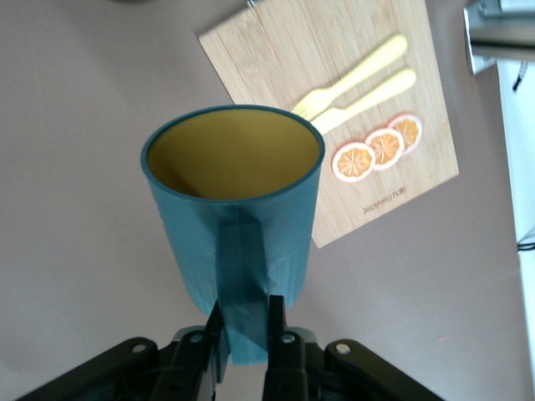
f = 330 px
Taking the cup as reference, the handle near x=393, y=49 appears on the right side in the photo.
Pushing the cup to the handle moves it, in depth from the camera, farther
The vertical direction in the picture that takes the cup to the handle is up.
